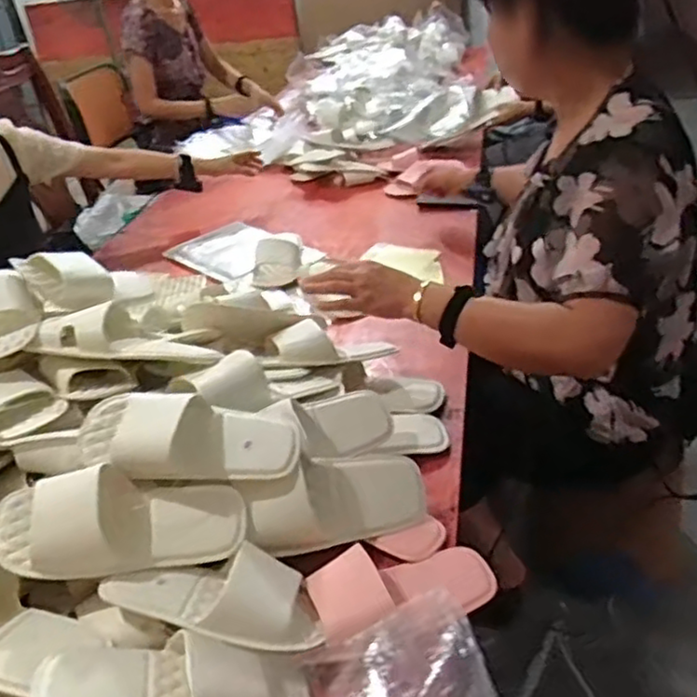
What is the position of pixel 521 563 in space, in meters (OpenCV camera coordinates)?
(0.294, 0.365, 1.150)

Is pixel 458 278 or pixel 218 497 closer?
pixel 218 497

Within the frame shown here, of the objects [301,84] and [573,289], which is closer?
[573,289]

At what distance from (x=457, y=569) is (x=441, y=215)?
0.92 metres

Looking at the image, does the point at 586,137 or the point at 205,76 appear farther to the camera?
the point at 205,76

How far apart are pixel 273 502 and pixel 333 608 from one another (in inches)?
4.84

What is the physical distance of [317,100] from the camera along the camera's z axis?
76.05 inches

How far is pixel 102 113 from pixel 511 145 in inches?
48.06

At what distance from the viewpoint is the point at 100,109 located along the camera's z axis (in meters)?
2.04

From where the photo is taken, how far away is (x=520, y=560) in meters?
1.18

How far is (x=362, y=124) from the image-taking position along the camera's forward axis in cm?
176.5

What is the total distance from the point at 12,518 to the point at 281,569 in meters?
0.28

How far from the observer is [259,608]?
0.64 m

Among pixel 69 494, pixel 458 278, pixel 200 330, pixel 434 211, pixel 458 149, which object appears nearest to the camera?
pixel 69 494

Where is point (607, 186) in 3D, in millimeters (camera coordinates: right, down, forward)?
(297, -186, 778)

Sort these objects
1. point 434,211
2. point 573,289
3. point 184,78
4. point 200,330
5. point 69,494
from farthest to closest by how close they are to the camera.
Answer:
1. point 184,78
2. point 434,211
3. point 200,330
4. point 573,289
5. point 69,494

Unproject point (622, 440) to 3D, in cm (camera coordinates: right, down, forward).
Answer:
(39.7, 13.3, 97.8)

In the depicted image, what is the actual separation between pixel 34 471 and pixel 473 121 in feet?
4.70

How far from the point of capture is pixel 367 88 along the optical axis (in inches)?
74.37

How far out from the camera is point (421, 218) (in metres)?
1.48

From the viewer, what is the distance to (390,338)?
1100 millimetres

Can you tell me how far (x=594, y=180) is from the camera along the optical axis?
31.02 inches

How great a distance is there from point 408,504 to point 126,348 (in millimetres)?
384
